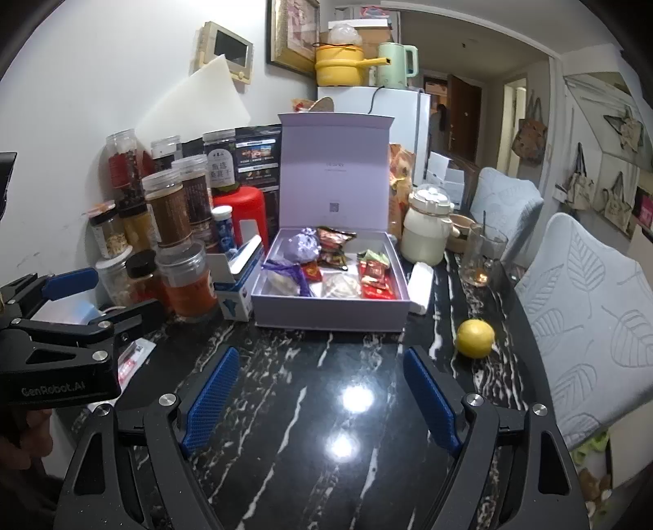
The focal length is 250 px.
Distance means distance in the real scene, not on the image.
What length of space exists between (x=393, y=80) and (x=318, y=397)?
1.181 metres

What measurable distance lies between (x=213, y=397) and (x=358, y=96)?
46.58 inches

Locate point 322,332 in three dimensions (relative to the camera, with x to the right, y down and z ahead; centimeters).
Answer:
(0.2, 7.9, 35.6)

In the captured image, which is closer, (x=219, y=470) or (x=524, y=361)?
(x=219, y=470)

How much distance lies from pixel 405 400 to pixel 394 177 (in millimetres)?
427

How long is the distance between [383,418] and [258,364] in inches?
6.69

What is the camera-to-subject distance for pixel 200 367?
295 mm

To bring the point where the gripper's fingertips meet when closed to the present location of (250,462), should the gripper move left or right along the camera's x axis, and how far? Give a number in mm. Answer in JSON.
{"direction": "left", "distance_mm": 74}

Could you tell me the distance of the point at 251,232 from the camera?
408 millimetres

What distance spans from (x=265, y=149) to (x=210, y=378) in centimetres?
48.4

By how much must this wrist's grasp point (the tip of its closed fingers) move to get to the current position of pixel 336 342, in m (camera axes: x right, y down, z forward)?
(0.019, 0.052, 0.211)

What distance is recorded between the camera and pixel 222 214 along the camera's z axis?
35.8cm

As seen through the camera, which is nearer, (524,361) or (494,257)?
(524,361)

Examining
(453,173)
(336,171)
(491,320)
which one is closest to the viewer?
(491,320)

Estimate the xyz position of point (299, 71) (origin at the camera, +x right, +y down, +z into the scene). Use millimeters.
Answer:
(-95, -891, 807)

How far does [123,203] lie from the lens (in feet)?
1.072

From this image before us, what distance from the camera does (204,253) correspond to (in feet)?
1.108

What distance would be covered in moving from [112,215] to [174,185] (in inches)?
6.06

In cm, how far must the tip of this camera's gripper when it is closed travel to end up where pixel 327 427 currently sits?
16.6

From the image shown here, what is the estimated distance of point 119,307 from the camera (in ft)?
1.085

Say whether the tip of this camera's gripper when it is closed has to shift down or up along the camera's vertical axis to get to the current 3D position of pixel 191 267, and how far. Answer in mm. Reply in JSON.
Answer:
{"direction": "up", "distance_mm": 52}

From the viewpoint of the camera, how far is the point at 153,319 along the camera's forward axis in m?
0.120

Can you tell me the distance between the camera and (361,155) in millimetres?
461

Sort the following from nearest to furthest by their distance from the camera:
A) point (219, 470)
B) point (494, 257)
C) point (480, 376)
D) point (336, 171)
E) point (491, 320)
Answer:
point (219, 470), point (480, 376), point (491, 320), point (494, 257), point (336, 171)

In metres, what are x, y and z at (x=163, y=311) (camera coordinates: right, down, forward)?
(-0.095, 0.020, 0.130)

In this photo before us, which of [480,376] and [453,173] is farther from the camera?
[453,173]

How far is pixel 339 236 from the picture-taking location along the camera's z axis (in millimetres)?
469
